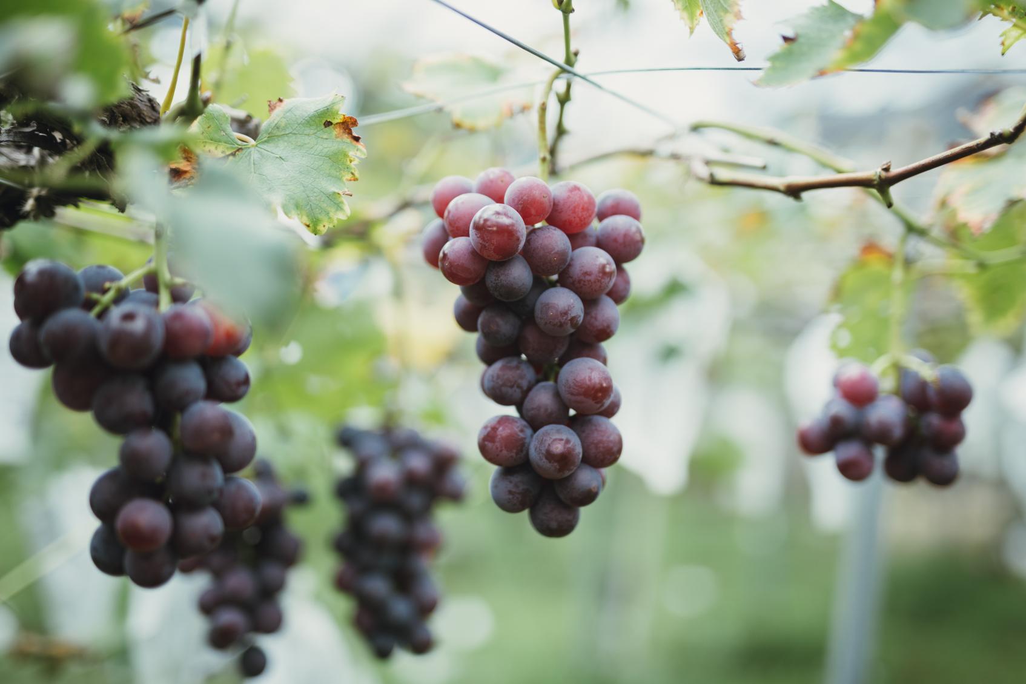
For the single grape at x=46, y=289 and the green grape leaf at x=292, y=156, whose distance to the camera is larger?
The green grape leaf sits farther back.
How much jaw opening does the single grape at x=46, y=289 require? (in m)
Looks like 0.024 m.
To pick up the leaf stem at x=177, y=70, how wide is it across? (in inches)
Approximately 0.1 in.
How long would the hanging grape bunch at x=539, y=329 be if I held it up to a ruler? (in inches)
That's around 5.6 in.
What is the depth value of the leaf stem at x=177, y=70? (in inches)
14.2 in.
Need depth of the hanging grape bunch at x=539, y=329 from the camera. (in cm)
Around 33.9 cm.
